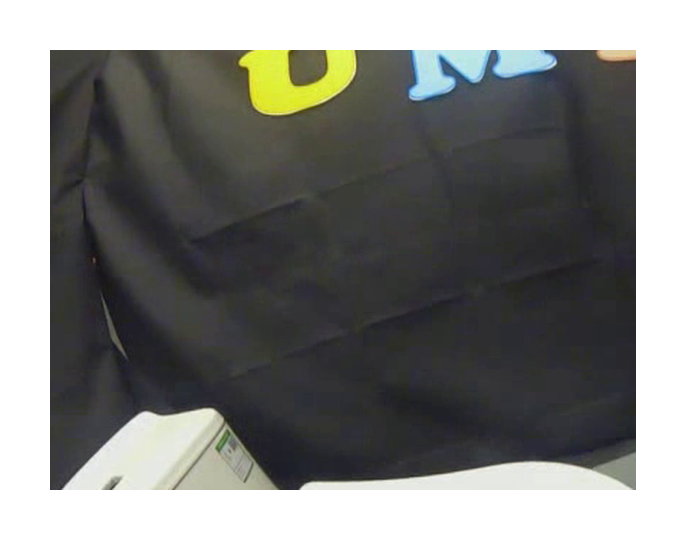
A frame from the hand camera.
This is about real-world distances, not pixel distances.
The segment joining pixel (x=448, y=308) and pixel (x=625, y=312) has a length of 44.1cm.
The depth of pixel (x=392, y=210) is 112.3cm.
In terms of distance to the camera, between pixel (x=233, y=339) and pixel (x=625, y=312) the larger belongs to pixel (x=233, y=339).
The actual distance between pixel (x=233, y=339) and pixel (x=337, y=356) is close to 29.3cm.
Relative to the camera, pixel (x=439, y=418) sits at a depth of 114.3cm.
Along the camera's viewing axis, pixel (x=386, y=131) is 112.5cm out.
